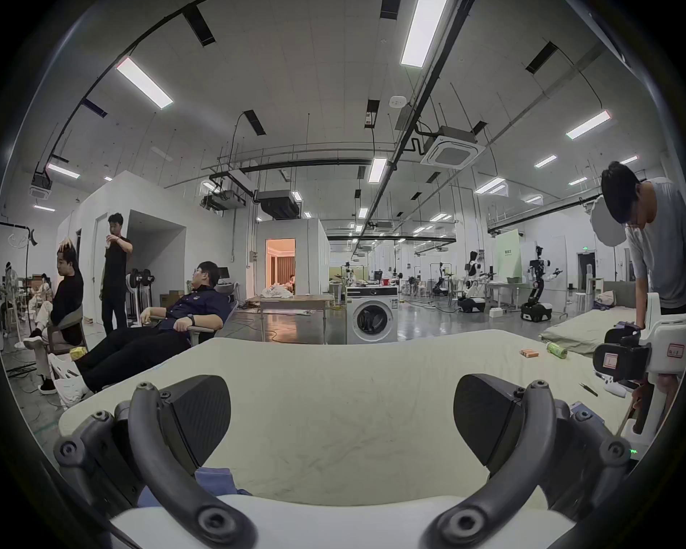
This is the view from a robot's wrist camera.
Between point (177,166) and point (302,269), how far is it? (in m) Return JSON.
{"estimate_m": 6.45}
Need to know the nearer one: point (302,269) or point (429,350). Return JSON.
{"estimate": "point (429,350)"}
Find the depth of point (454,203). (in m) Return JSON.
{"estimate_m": 6.90}
